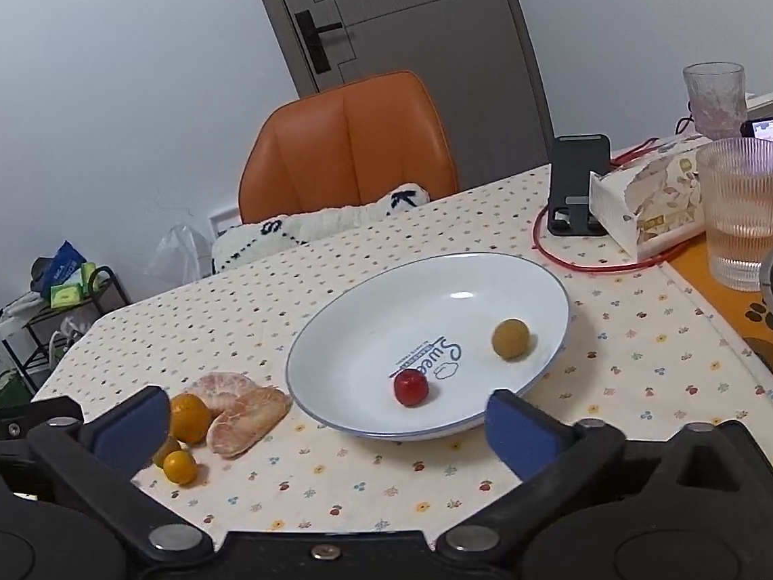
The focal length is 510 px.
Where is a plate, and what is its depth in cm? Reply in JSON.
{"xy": [429, 314], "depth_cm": 40.6}
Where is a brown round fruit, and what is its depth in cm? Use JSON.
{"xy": [512, 333], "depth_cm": 31.5}
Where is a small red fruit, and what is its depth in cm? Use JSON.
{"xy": [410, 385], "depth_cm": 32.1}
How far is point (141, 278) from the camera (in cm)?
204.8
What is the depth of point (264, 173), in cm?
101.0
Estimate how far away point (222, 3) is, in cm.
160.1
